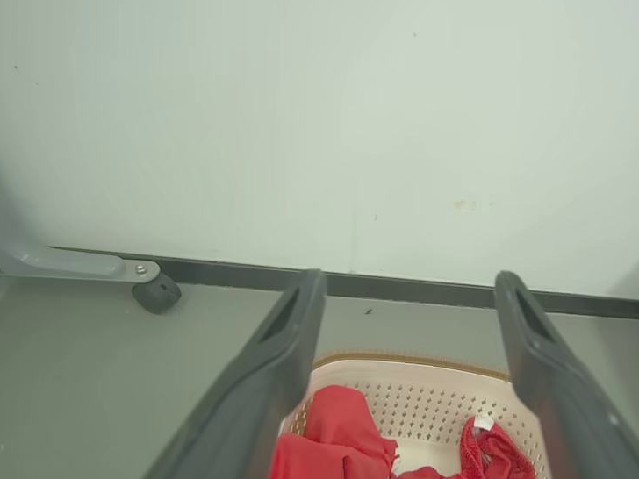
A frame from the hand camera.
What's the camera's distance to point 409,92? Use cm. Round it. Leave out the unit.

52

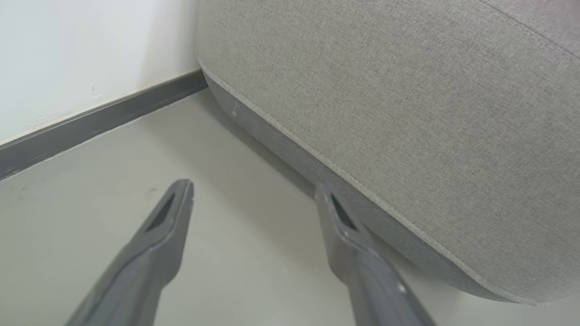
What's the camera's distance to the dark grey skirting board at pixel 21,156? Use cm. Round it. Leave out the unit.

35

